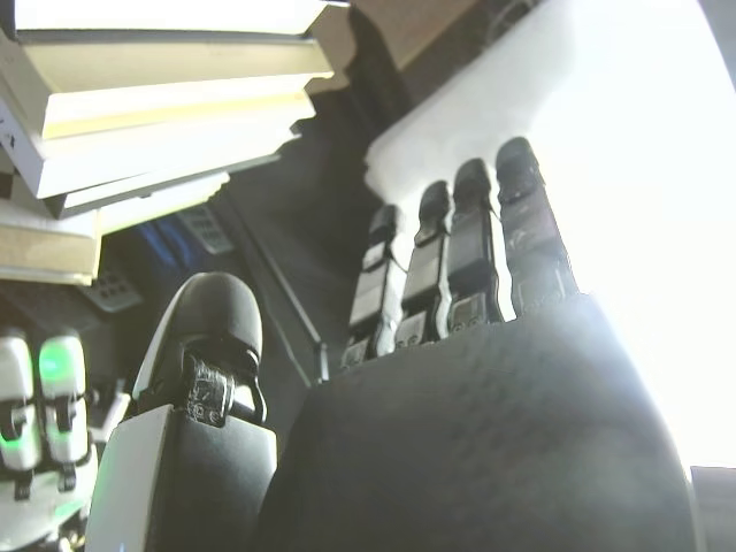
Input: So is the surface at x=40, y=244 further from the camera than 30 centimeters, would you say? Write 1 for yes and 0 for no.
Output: 0
